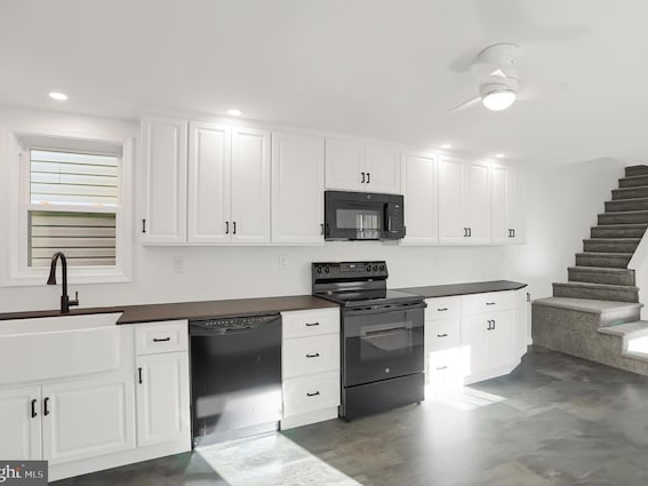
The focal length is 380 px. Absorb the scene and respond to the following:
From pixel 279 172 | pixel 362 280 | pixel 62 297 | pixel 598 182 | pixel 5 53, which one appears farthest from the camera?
pixel 598 182

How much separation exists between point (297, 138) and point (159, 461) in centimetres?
258

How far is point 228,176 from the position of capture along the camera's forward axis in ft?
10.0

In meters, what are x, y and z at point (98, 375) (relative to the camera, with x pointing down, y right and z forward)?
(0.82, -1.39, 2.41)

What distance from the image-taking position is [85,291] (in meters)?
2.97

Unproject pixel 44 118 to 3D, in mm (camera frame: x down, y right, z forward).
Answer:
(-917, -2058, 2891)

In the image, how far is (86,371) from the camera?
234cm

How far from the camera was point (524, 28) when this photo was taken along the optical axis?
175cm

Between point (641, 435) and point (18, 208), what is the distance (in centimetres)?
489

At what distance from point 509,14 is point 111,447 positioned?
3211mm

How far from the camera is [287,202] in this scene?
10.7 ft

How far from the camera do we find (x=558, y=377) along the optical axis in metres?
3.94

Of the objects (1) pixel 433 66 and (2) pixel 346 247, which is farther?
(2) pixel 346 247

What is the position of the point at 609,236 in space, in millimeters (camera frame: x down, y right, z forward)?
(-102, 4261, 5605)

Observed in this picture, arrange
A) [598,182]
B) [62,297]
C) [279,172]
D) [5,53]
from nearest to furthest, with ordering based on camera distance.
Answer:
[5,53] < [62,297] < [279,172] < [598,182]

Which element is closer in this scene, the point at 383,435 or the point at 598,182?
the point at 383,435

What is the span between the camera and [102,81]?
7.87 feet

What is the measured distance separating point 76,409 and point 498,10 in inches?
122

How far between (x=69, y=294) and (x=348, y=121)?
99.2 inches

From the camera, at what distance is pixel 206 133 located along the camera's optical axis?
9.82 feet

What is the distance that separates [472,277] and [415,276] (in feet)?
2.96

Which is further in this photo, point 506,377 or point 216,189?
point 506,377

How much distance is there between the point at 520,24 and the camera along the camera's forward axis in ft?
5.65
